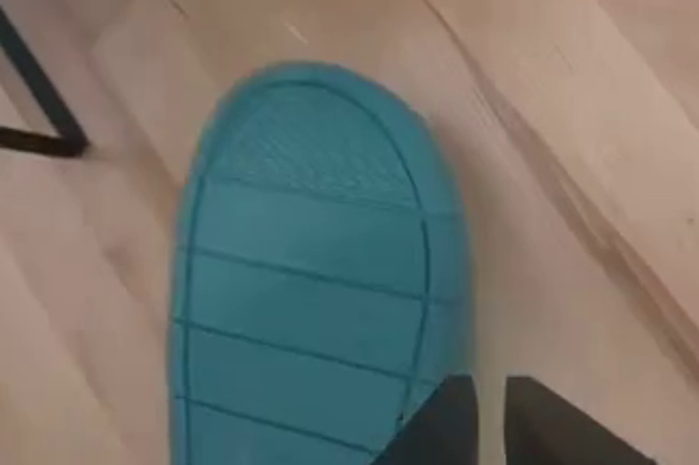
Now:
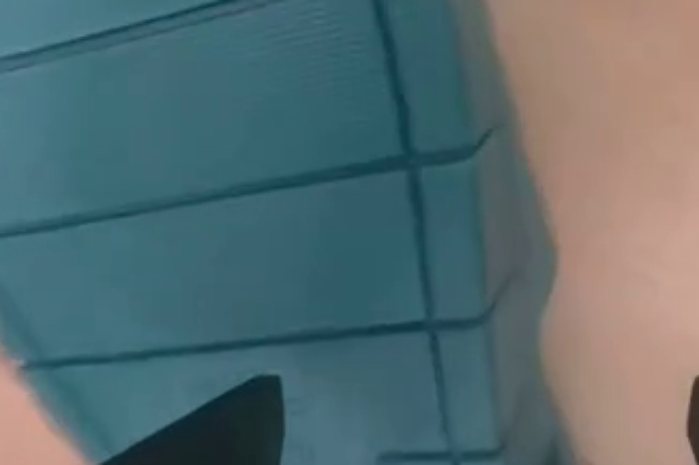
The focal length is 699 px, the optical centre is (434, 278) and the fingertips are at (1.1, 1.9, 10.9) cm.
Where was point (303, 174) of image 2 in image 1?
[355, 362]
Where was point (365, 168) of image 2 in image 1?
[386, 372]
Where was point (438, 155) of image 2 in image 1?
[424, 381]
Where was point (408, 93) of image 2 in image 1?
[421, 353]
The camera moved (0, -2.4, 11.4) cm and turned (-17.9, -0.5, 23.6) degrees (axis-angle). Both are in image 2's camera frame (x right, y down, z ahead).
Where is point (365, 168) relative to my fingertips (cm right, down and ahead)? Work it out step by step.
Match in image 1: (386, 372)
Lens distortion: too large to triangulate
Estimated depth: about 11.1 cm
Right of the camera = (x - centre x) * depth / focal length = (365 - 434) * 11.1 / 699 = -1.1 cm
Down from the camera = (y - centre y) * depth / focal length = (168 - 278) * 11.1 / 699 = -1.7 cm
From the fingertips = (right, down, depth) - fingertips = (-1.1, -1.7, 11.1) - (1.1, 1.9, 10.9) = (-2.2, -3.6, 0.2) cm
If I closed now, would that point be between the fingertips? no
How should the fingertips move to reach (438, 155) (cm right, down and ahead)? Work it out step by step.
Match in image 1: (424, 381)
Lens distortion: too large to triangulate
Estimated depth: about 11.0 cm
Right of the camera = (x - centre x) * depth / focal length = (438 - 434) * 11.0 / 699 = 0.1 cm
Down from the camera = (y - centre y) * depth / focal length = (155 - 278) * 11.0 / 699 = -1.9 cm
From the fingertips = (right, down, depth) - fingertips = (0.1, -1.9, 11.0) - (1.1, 1.9, 10.9) = (-1.0, -3.8, 0.1) cm
If I closed now, would that point be between the fingertips? no
